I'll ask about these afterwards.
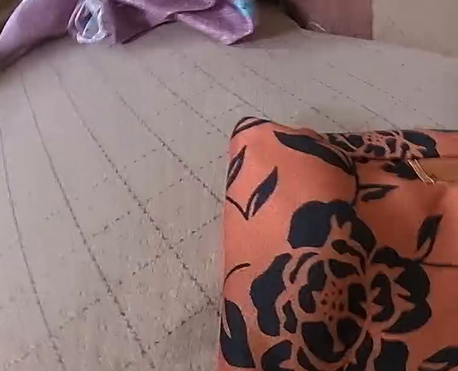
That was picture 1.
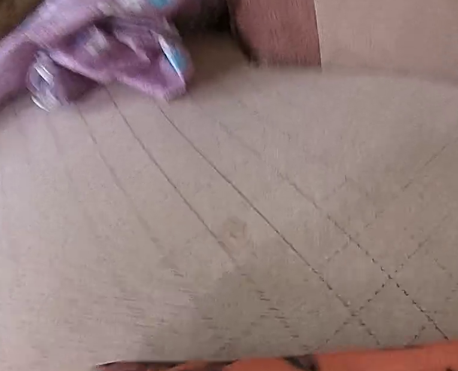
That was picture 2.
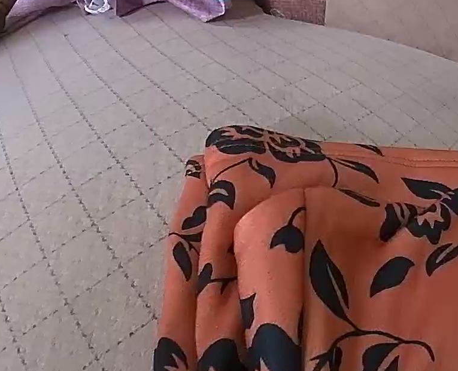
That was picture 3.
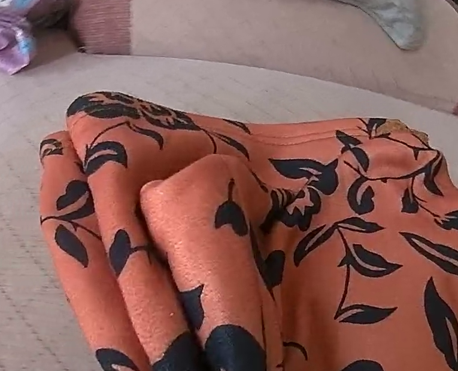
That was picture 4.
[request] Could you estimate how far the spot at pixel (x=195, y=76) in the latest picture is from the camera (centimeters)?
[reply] 48.2
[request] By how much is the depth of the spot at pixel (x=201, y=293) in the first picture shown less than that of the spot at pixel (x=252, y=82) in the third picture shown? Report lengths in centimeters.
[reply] 17.0
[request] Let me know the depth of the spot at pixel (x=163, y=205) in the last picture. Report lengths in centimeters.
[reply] 10.1
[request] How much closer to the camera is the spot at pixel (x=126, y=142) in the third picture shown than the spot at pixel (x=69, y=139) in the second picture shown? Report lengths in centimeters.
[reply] 10.6
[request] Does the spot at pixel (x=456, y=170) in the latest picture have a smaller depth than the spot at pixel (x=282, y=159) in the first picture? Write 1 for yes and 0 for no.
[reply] 0
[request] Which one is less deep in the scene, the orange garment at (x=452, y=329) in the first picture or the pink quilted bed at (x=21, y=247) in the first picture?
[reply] orange garment
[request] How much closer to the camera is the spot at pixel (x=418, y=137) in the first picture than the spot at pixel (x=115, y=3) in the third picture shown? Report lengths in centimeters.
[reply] 19.0
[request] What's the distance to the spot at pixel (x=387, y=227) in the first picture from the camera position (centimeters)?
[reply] 14.0
